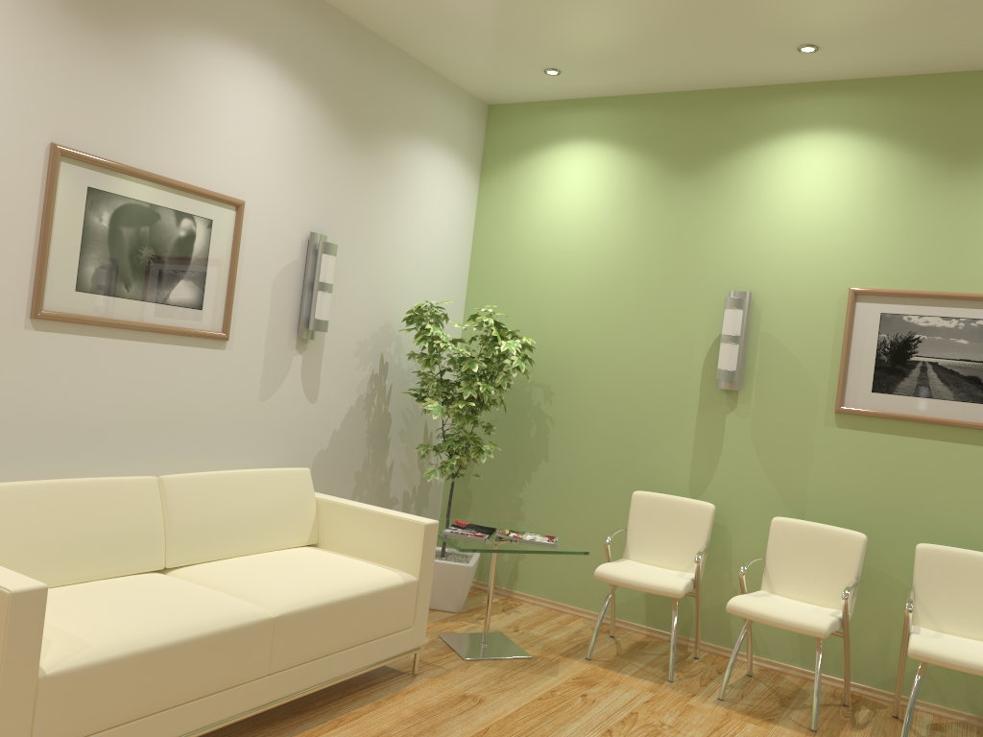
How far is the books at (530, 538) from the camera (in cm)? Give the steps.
Endpoints: (495, 534), (557, 540)
Physical span ≈ 33.7 cm
Span in pixels = √((557 − 495)² + (540 − 534)²) = 62 px
Focal length ≈ 850 px
Distance = focal length × physical span ÷ span in pixels = 850 × 33.7 ÷ 62 = 462.0 cm
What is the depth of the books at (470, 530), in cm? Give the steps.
Endpoints: (447, 526), (495, 533)
Physical span ≈ 26.0 cm
Span in pixels = √((495 − 447)² + (533 − 526)²) = 49 px
Distance = focal length × physical span ÷ span in pixels = 850 × 26.0 ÷ 49 = 451.0 cm
